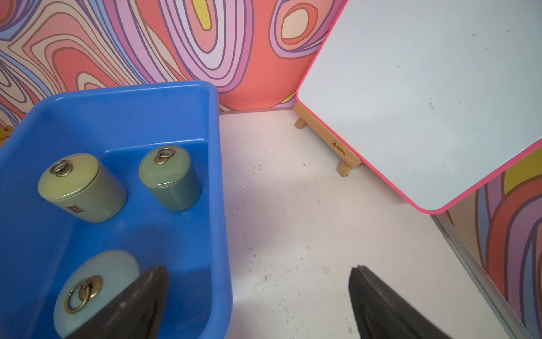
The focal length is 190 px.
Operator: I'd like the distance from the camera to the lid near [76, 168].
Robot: Approx. 0.285 m
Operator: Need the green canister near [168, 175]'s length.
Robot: Approx. 0.111 m
